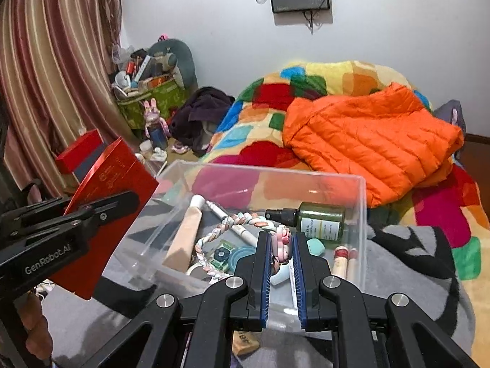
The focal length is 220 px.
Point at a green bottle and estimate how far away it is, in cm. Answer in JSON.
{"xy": [319, 221], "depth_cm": 23.4}
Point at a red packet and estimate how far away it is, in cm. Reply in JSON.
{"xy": [116, 172], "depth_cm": 13.6}
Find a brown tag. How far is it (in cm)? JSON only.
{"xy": [246, 342], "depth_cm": 15.1}
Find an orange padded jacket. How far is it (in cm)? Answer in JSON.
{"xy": [381, 136], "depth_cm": 44.7}
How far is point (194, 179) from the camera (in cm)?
30.5
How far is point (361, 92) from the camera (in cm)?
73.1
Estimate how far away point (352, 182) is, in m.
0.236
